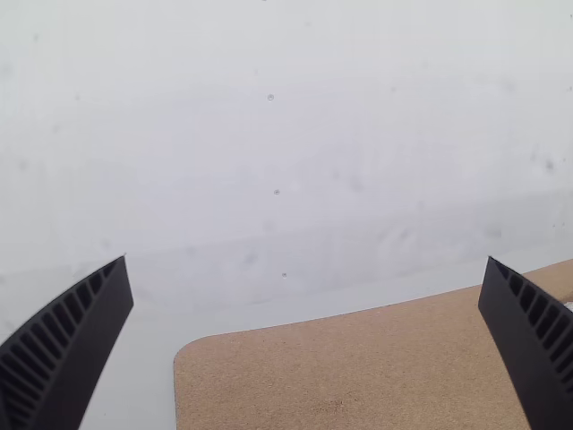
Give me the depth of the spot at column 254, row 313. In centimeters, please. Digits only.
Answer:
49.4
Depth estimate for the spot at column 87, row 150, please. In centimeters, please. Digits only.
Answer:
64.9
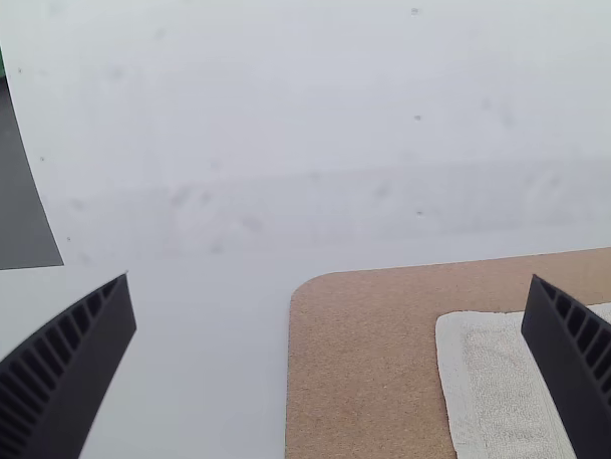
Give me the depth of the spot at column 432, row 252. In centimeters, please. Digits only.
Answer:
47.0
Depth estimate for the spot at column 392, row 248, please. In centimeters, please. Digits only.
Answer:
48.0
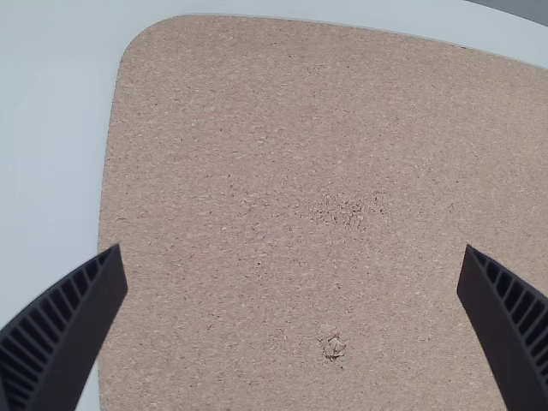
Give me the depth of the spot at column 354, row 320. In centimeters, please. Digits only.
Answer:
23.3
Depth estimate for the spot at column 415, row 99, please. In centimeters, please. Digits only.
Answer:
26.7
